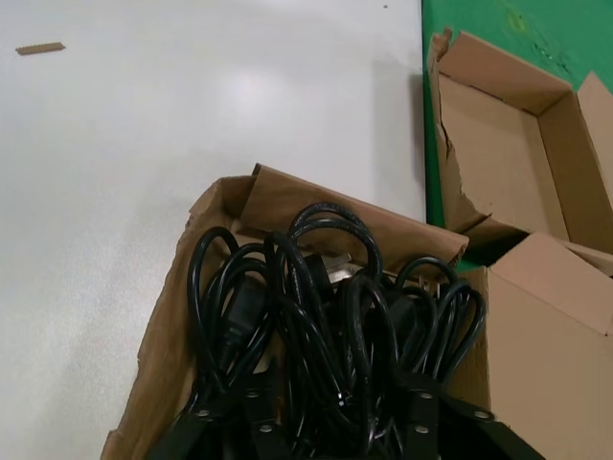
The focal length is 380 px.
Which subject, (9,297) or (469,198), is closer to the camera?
(9,297)

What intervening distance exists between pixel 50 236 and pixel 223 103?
0.18 metres

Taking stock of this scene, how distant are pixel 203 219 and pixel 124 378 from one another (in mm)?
108

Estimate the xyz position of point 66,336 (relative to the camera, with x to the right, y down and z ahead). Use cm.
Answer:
(-14.8, 6.4, 22.7)

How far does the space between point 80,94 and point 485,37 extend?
1.755ft

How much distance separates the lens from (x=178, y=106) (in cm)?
32.5

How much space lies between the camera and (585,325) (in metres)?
0.35

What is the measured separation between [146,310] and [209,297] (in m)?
0.05

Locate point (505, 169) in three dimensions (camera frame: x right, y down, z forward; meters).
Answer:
(0.227, -0.073, 0.430)

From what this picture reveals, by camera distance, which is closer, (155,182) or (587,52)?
(155,182)

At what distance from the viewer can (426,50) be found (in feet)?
1.56

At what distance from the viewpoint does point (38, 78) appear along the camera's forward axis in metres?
0.29

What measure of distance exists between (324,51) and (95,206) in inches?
11.51

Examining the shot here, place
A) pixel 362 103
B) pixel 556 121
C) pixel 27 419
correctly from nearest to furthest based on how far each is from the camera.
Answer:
pixel 27 419
pixel 362 103
pixel 556 121

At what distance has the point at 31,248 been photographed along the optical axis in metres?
0.24

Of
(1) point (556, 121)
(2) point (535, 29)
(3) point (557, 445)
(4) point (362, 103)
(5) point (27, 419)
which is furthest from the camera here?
(2) point (535, 29)

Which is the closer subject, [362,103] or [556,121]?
[362,103]

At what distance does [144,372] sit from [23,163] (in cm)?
18.4

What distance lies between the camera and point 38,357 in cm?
21.8

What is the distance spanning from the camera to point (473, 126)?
0.44 m

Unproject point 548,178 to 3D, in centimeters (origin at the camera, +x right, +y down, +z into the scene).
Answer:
(29.2, -6.5, 45.3)

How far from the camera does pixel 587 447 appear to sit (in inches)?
11.51

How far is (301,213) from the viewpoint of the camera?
247 millimetres
